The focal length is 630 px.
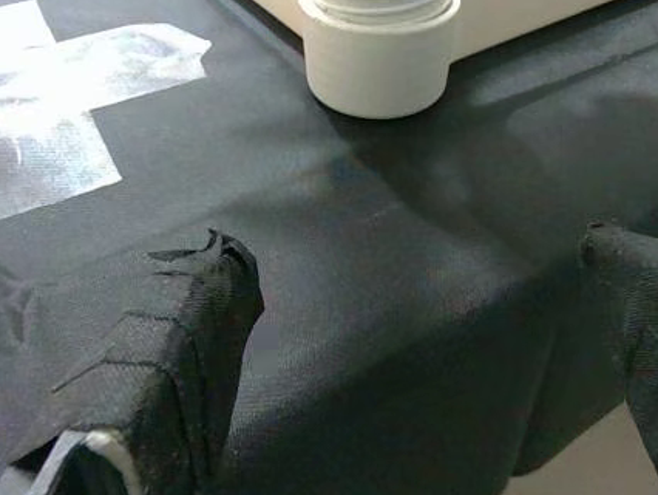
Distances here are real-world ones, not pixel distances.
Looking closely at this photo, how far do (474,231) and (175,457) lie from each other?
11.9cm

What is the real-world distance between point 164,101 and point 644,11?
0.693 feet

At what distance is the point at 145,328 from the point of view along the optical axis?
0.076m

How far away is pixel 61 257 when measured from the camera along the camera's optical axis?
0.566 feet

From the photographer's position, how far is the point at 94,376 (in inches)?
2.77

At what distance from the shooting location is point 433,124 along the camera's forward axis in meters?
0.209

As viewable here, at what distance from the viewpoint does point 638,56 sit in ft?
0.778

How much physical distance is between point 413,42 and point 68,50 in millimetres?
145

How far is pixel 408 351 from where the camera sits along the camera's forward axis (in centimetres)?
15.2

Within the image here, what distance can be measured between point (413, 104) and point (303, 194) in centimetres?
5.3

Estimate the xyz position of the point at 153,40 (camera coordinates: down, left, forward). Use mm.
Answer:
(-85, 72, 258)

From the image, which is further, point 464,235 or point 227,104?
point 227,104

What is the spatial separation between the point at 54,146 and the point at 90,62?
0.054 metres

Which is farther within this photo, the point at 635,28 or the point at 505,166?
the point at 635,28

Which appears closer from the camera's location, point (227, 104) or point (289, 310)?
point (289, 310)

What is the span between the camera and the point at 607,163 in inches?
7.52

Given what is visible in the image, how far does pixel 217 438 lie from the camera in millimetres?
87

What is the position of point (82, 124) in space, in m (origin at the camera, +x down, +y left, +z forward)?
(-0.042, 0.083, 0.217)

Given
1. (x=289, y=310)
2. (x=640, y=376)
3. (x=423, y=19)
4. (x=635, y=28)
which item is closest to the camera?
(x=640, y=376)

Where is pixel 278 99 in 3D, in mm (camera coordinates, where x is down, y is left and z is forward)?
(-53, 18, 224)

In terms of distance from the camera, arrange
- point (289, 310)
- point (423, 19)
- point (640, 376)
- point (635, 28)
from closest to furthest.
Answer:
point (640, 376) < point (289, 310) < point (423, 19) < point (635, 28)

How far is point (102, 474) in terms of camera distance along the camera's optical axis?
0.064 metres

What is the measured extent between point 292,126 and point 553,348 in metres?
0.110
